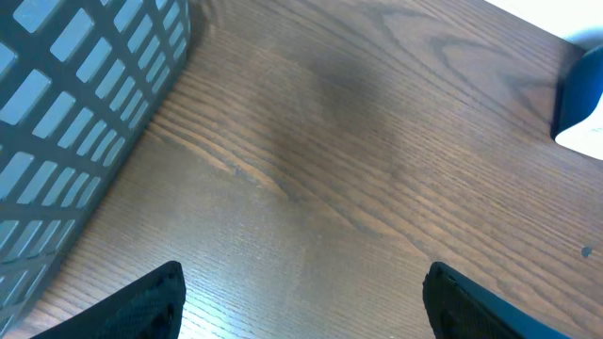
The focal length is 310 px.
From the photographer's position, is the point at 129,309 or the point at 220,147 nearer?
the point at 129,309

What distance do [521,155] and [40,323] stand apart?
51.7cm

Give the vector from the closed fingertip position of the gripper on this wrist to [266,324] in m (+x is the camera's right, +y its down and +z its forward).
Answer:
(-0.034, 0.110, 0.188)

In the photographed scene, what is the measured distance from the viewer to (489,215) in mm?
340

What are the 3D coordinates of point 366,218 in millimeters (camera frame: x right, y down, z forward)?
(66, 51, 319)

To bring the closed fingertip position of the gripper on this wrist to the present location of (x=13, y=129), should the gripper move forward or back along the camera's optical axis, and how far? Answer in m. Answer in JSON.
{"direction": "forward", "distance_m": 0.042}

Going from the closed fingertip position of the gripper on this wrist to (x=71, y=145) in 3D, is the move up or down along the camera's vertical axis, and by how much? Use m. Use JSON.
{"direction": "up", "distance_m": 0.048}

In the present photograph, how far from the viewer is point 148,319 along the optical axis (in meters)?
0.075

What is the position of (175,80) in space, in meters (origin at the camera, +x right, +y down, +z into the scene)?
(-0.134, -0.094, 0.319)

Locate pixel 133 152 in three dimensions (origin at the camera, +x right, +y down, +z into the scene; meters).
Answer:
(-0.167, -0.018, 0.298)

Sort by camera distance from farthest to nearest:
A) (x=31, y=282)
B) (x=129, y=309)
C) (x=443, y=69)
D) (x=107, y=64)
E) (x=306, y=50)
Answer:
1. (x=443, y=69)
2. (x=306, y=50)
3. (x=31, y=282)
4. (x=107, y=64)
5. (x=129, y=309)

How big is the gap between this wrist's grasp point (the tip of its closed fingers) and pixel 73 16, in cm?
15.6

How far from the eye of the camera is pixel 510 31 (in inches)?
15.83

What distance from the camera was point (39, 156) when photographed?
160 mm

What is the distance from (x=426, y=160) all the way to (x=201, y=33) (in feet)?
0.942

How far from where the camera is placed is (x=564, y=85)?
39.2 cm

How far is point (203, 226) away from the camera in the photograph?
29.3 centimetres

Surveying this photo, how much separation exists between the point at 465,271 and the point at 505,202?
9.5 centimetres

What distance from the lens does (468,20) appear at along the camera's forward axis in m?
0.396

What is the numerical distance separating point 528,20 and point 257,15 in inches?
14.24

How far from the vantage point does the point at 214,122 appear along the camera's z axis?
0.316 metres

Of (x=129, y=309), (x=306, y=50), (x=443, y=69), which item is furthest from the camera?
(x=443, y=69)

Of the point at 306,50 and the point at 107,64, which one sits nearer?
the point at 107,64

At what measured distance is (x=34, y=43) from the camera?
0.127 meters

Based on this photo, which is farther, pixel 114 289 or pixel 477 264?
pixel 477 264

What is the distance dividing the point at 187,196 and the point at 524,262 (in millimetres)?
367
